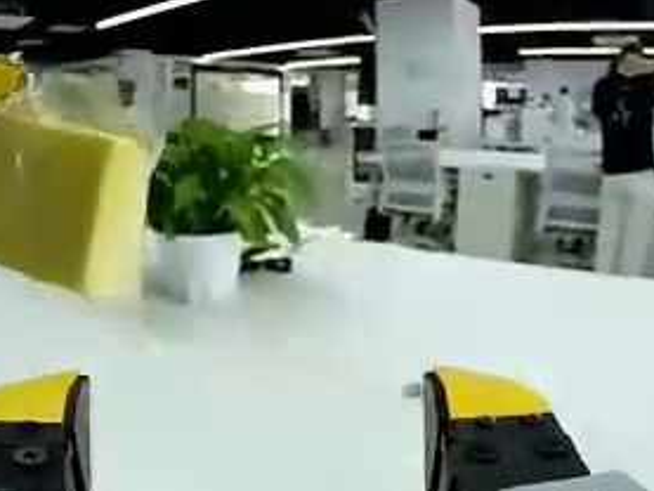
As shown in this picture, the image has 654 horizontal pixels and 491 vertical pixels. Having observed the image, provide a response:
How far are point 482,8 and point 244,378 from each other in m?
6.181

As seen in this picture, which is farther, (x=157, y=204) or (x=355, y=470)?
(x=157, y=204)

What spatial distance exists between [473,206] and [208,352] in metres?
2.733

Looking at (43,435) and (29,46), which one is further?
(29,46)

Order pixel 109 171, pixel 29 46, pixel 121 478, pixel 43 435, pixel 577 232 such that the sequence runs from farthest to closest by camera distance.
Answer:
pixel 29 46
pixel 577 232
pixel 121 478
pixel 109 171
pixel 43 435

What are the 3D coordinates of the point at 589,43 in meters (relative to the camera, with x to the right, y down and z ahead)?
(3.373, -2.318, 5.262)

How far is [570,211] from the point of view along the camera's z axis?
2.915 metres

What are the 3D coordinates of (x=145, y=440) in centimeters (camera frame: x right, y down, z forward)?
(-17.8, 20.9, 46.8)

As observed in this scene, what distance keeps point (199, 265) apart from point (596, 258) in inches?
97.55

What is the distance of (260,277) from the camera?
3.263 ft

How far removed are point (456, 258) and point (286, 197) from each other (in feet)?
1.535

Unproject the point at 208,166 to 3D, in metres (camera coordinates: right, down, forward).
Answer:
(-0.185, -0.123, 0.763)

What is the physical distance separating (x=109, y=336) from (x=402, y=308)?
0.474 meters

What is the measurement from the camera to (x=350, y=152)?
17.958ft

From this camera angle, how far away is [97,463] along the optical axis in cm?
41.7

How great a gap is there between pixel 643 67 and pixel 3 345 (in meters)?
2.906

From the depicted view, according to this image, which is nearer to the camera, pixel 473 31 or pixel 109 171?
pixel 109 171

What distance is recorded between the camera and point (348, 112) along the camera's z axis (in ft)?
18.305

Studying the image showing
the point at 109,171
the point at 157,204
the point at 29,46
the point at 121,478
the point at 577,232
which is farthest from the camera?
the point at 29,46

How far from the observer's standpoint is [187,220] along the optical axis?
31.11 inches

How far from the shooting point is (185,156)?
752mm

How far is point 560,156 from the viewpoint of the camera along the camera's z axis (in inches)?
115.56

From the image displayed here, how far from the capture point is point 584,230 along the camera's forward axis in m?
2.854
